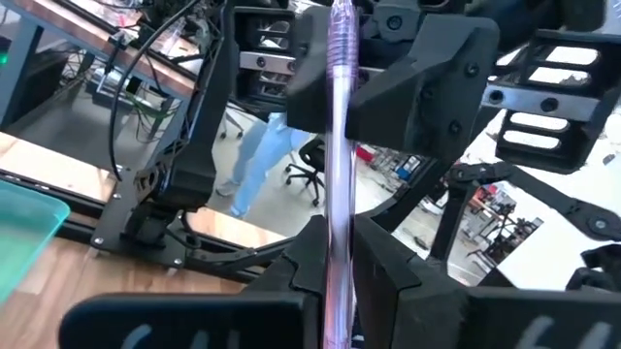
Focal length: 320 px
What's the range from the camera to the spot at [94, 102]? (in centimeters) The depth is 220.3 centimeters.
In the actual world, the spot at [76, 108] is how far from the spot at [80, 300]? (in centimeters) Roughly 218.3 centimeters in a straight line.
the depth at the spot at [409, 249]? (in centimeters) About 7.9 centimeters from the camera.
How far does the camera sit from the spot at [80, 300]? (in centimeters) 35.8 centimeters, roughly.
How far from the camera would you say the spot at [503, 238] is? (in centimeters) Looks like 375.7 centimeters.
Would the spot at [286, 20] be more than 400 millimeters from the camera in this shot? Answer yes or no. No.
